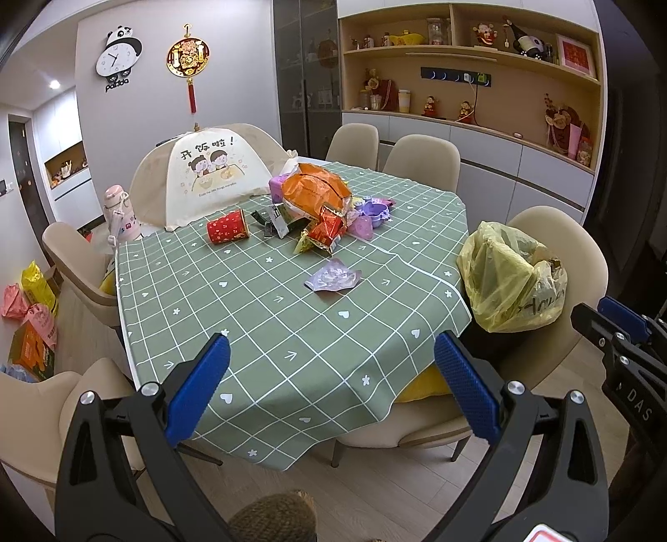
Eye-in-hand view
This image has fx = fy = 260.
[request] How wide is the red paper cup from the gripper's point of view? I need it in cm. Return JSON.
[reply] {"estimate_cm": 5.9}
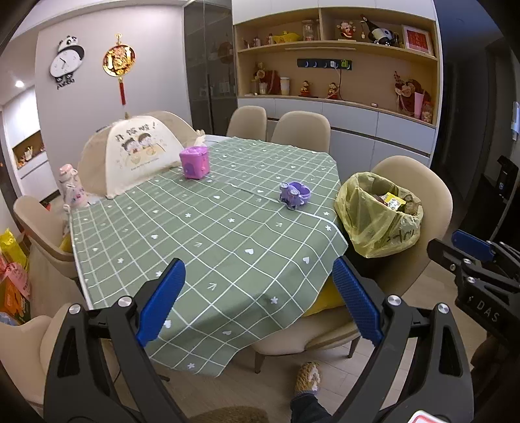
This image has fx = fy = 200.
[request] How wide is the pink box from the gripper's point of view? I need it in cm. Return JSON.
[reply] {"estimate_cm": 9.2}
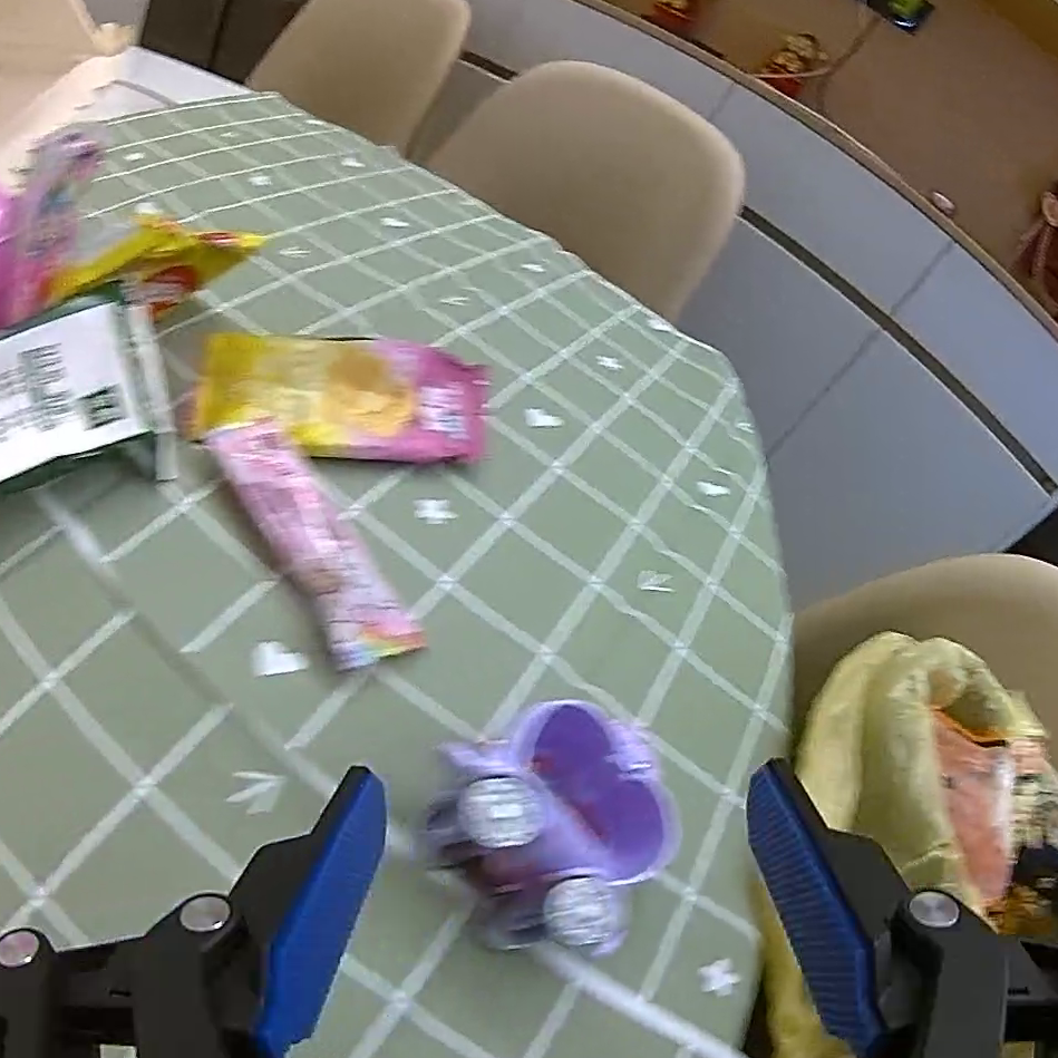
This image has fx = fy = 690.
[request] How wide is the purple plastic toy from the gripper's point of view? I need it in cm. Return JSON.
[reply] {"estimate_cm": 7.4}
